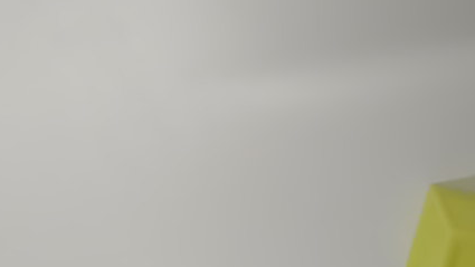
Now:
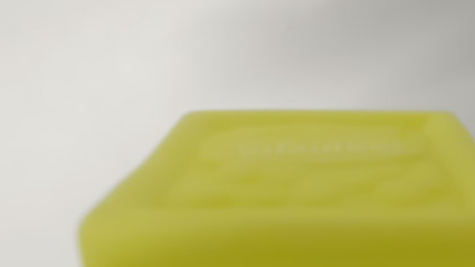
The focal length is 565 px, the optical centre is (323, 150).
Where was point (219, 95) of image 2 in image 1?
[373, 221]
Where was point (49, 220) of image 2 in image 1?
out of view
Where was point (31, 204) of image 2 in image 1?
out of view
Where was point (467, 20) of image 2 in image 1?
out of view
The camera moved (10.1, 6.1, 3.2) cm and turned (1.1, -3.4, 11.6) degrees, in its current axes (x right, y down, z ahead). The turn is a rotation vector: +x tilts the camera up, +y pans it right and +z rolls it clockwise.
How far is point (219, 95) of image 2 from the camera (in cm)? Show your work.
In image 1: (373, 221)
Lens distortion: small
Corrected for the turn = (373, 221) rotated by (-1.1, 3.4, -11.6) degrees = (421, 218)
Parallax in x = 421 - 219 = 202 px
Pixels from centre = 421 - 323 = 98 px
Depth = (focal length * move right - pixels from centre * move ahead) / parallax = (565 * 10.1 - 98 * 3.2) / 202 = (5706.5 - 313.6) / 202 = 5392.9 / 202 = 26.7 cm
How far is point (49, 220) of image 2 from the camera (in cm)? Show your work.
In image 1: out of view, so can't triangulate
Depth by eye ~ 28.7 cm
